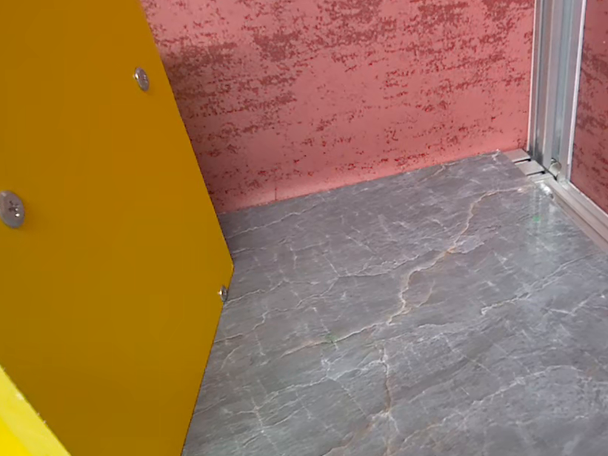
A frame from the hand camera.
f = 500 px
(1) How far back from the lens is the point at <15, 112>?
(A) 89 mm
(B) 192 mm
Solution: (B) 192 mm
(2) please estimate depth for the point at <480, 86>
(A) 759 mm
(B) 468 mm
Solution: (B) 468 mm
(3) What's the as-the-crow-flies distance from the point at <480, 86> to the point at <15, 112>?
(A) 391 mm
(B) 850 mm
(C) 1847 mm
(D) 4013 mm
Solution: (A) 391 mm
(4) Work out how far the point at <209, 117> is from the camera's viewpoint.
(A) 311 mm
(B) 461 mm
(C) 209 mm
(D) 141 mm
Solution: (B) 461 mm
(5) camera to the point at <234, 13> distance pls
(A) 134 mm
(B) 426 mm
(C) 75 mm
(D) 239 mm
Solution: (B) 426 mm
